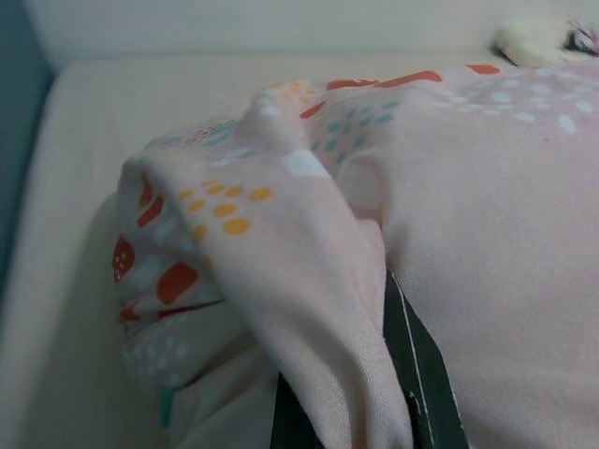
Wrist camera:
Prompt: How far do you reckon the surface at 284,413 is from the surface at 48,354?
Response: ~15.5 in

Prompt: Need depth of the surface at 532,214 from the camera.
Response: ~4.0 in

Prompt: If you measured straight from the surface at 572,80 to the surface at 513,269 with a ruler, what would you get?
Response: ~3.8 in

